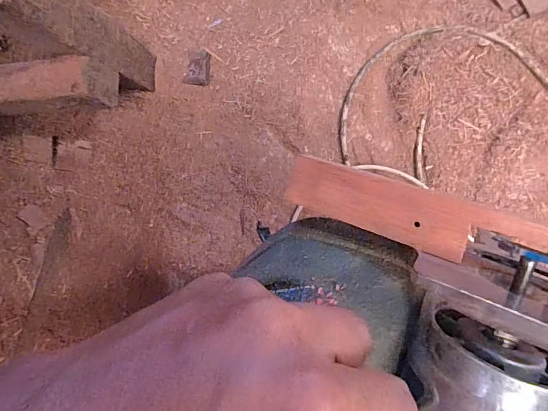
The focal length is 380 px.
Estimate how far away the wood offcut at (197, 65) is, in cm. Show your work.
Edge pixels: (201, 49), (201, 86)
Physical size ≈ 5.9 cm
Apparent size = 86 - 49 = 37 px
Depth = focal length * physical size / apparent size = 380 * 5.9 / 37 = 60.6 cm
